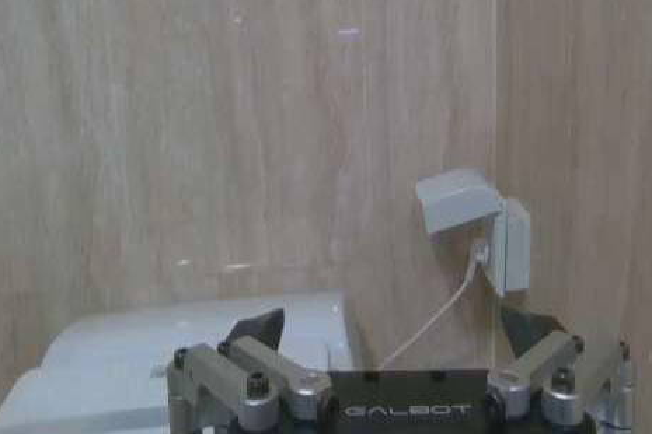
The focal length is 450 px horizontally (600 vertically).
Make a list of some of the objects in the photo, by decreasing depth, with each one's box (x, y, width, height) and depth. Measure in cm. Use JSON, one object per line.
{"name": "white power cord", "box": [379, 239, 110, 132], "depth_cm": 68.6}
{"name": "white electrical outlet box", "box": [416, 169, 115, 128], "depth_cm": 64.1}

